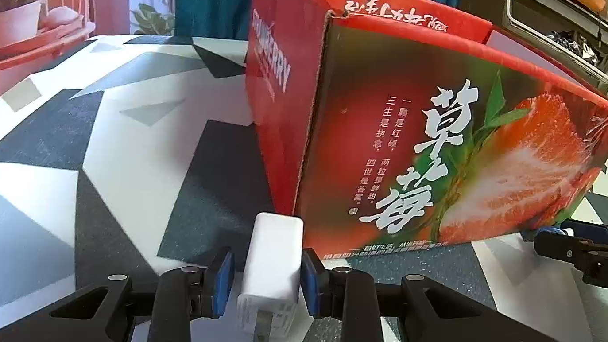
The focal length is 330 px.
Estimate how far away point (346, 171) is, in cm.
13.4
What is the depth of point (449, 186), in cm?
15.0
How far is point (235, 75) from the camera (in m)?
0.358
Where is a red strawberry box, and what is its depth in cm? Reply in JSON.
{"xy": [409, 126], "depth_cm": 12.3}
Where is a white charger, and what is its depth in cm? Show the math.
Pixel: (267, 302)
Opposite edges: (243, 273), (298, 286)
Span in the image = sqrt((298 - 243)^2 + (286 - 273)^2) = 57 px
True span ≈ 2.1 cm
Depth = focal length * true span / span in the image = 330 * 2.1 / 57 = 12.2 cm
